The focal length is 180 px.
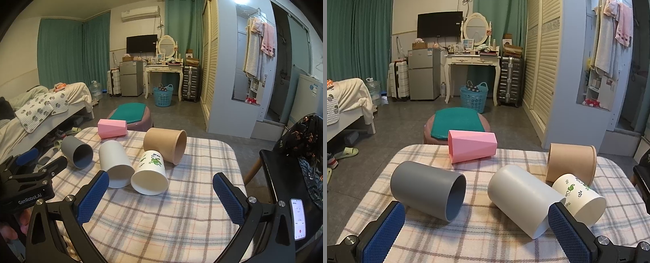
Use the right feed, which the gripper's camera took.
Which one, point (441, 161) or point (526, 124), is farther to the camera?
point (526, 124)

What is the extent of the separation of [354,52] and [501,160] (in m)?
3.821

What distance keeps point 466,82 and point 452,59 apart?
1.620 feet

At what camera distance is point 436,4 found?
2.225 metres

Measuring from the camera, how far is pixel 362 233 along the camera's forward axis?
0.192ft

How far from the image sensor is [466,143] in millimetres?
344

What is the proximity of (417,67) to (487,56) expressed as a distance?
1035 mm

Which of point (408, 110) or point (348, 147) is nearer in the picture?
point (348, 147)

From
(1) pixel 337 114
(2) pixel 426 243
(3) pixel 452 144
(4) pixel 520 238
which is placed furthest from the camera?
(1) pixel 337 114

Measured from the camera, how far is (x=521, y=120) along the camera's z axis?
2071mm

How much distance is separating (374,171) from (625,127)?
92.35 inches

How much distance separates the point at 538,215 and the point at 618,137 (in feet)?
5.721

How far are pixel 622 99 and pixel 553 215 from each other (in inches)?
67.00

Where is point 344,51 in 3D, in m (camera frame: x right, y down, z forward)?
(-2.686, -1.685, 2.264)

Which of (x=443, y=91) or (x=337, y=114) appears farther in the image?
(x=443, y=91)

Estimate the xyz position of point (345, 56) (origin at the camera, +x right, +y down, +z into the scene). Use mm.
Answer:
(-2696, -1579, 2325)

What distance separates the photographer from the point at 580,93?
125.7 centimetres

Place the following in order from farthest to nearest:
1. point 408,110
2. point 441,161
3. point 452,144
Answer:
point 408,110 > point 441,161 > point 452,144

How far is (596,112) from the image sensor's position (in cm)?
130.5

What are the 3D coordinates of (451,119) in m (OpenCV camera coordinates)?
(-0.147, -0.051, 0.695)

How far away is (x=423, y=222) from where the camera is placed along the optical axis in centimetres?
22.0

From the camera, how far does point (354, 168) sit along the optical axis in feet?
3.335

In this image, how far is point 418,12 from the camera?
2.271 metres
